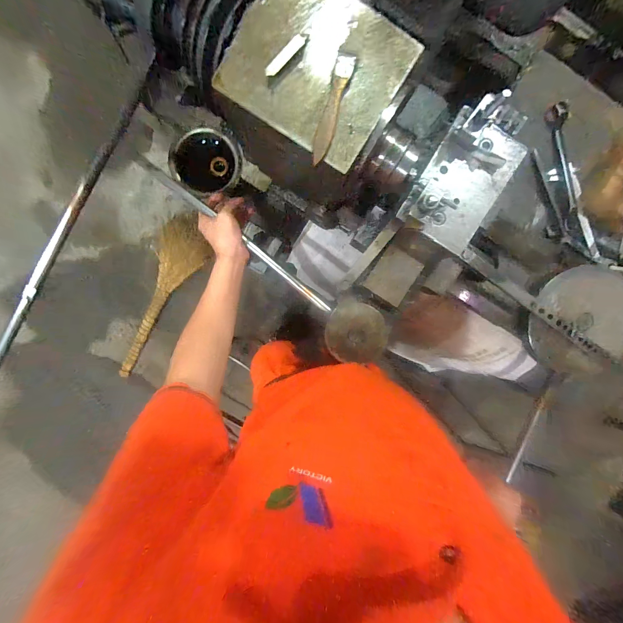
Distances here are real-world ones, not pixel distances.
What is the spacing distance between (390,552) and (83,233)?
5.063 ft

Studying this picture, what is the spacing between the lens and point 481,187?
16.26 inches

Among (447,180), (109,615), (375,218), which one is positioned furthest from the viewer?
(375,218)

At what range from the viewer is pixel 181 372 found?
1.169 feet

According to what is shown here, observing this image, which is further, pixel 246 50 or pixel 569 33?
pixel 569 33

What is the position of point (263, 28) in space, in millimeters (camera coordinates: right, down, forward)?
(-49, -290, 293)

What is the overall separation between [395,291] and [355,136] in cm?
23.9

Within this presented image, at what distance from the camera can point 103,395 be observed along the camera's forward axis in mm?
1273

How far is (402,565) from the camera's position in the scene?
0.168 meters

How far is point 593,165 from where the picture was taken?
2.024 feet

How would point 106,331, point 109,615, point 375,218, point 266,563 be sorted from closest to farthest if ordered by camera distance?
point 109,615
point 266,563
point 375,218
point 106,331

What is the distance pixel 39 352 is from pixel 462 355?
1.263 metres

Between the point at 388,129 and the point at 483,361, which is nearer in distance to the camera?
the point at 388,129

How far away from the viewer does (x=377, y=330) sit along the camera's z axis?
0.462 metres

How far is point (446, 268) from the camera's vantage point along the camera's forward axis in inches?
18.87

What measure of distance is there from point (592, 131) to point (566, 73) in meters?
0.133

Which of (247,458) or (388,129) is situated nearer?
(247,458)

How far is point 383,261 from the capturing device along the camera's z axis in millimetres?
457

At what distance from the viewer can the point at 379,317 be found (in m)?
0.460

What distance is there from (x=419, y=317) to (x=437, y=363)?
0.275 m

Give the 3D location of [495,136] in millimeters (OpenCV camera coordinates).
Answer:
(261, -249, 407)

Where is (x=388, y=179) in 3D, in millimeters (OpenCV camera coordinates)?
(99, -170, 369)

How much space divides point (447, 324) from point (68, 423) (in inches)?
58.77
